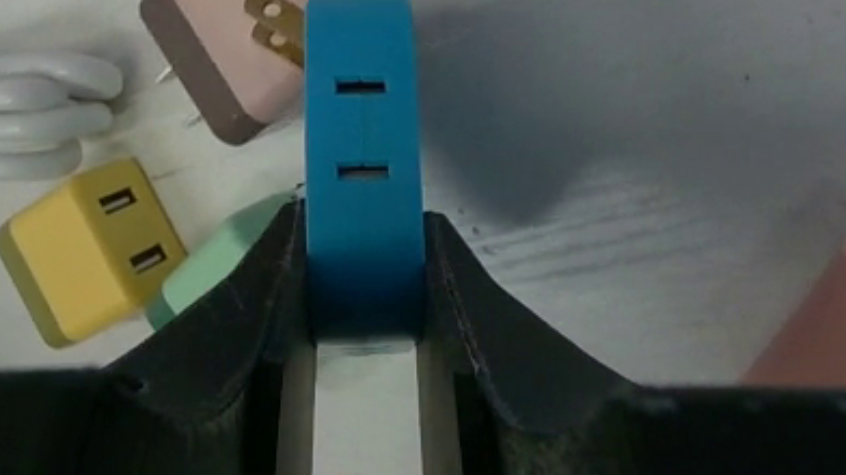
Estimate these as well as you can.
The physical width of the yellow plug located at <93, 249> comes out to 5 cm.
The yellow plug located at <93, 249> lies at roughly 22 cm from the camera.
